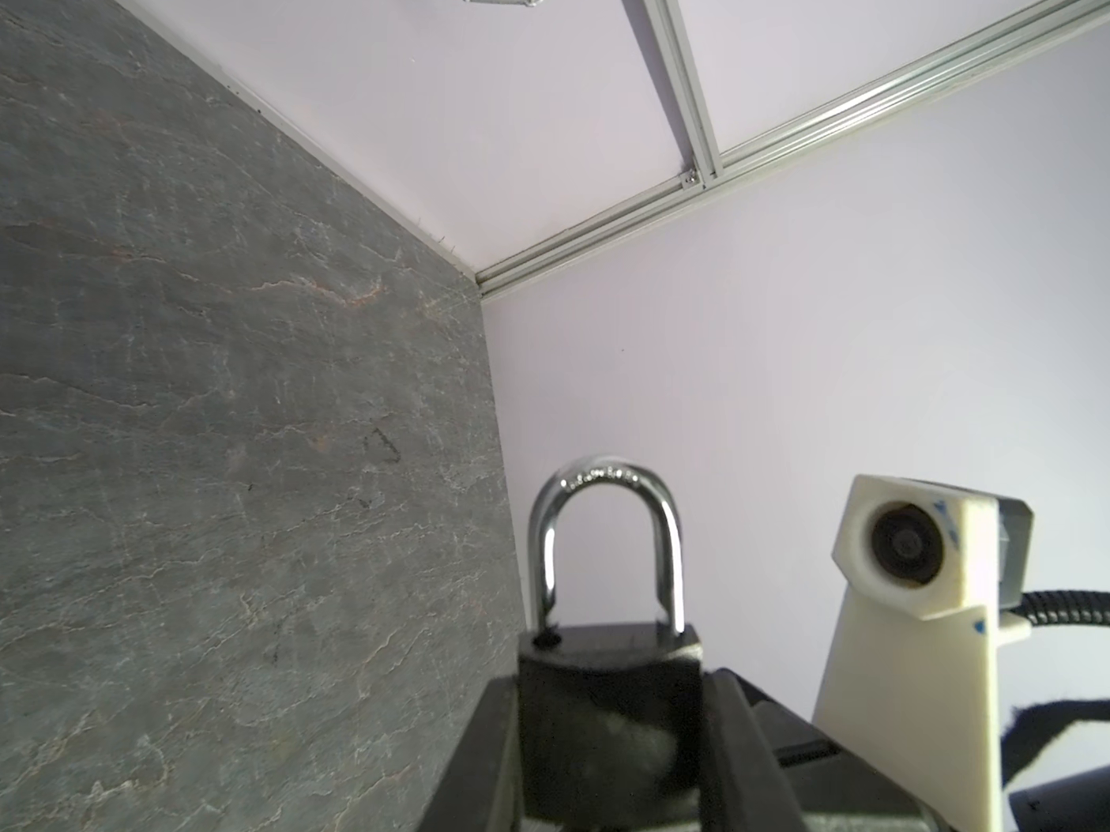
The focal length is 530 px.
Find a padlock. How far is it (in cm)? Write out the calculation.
Position in the image: (607, 683)
Opposite edges: (520, 641), (699, 641)
Size in the image = 699 - 520 = 179 px
True size ≈ 3.1 cm
Depth = focal length × true size / size in the image = 530 × 3.1 / 179 = 9.2 cm
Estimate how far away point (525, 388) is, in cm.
81.7
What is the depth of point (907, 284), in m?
0.67
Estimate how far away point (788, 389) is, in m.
0.69
